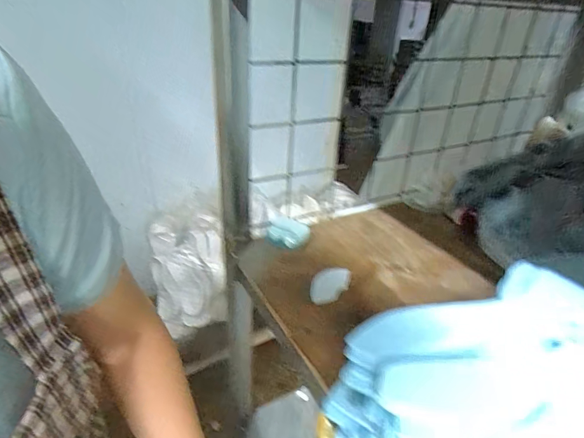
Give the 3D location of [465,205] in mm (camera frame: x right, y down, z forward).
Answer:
(241, -18, 506)

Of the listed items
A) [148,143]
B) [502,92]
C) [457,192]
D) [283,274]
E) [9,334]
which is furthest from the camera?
[148,143]

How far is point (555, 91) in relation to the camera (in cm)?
66.7

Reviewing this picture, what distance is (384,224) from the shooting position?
520 mm

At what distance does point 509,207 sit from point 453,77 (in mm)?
225

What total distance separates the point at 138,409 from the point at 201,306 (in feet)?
4.249

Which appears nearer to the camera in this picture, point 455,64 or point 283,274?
point 283,274

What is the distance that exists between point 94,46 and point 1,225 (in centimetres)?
157.5

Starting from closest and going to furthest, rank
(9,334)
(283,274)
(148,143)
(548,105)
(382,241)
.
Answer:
1. (9,334)
2. (283,274)
3. (382,241)
4. (548,105)
5. (148,143)

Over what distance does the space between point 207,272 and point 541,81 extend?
1356 millimetres

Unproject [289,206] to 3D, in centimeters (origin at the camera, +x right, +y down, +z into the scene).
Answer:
(-0.3, -1.6, 49.7)

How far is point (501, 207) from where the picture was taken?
461 millimetres

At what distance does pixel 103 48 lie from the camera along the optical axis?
4.772 ft

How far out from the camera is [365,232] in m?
0.505

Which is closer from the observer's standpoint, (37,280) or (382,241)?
(37,280)

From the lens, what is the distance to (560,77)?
25.72 inches

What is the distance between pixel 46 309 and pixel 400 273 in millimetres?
347

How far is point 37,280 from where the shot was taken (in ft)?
0.656

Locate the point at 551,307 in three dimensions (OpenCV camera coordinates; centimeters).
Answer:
(16.9, 5.8, 23.6)

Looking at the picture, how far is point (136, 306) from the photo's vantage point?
347 millimetres

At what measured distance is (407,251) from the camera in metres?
0.461

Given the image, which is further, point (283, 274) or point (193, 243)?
point (193, 243)

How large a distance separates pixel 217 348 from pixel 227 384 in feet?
3.115
